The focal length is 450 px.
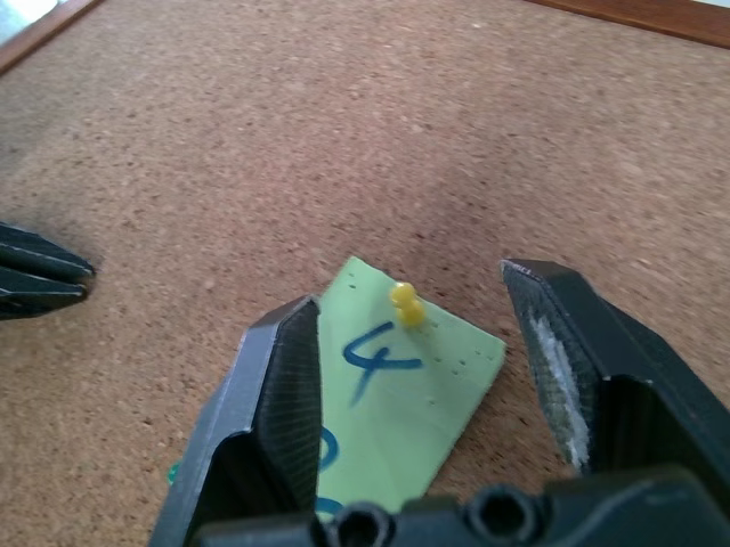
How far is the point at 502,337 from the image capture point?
12.7 centimetres

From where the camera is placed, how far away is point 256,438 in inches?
2.54

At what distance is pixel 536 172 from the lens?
6.11 inches

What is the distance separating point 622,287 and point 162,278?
0.14 meters

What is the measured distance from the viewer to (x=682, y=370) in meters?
0.06

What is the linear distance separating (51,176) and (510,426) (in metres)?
0.19

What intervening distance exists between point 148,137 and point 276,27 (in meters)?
0.08

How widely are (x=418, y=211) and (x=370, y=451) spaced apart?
0.08 m

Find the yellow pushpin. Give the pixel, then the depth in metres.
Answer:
[404,303], 0.125 metres

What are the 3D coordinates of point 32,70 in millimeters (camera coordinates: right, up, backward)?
(-159, 99, -216)

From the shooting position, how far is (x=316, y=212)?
0.15 metres

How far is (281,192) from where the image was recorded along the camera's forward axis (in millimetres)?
159

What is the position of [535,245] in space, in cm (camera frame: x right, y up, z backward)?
(5.5, 0.9, -14.1)

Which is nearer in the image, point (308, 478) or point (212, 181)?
point (308, 478)

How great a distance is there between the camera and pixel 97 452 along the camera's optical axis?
122 millimetres

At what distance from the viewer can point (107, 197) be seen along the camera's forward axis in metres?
0.17

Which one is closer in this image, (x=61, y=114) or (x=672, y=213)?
(x=672, y=213)
